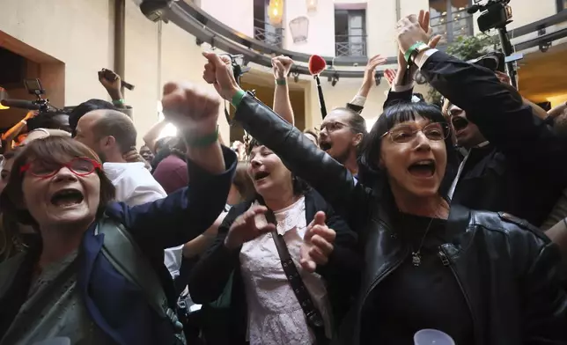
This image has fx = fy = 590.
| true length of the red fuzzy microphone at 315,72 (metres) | 0.3 |
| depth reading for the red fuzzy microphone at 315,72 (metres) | 2.8 |
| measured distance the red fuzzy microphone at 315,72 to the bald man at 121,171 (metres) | 1.2 |
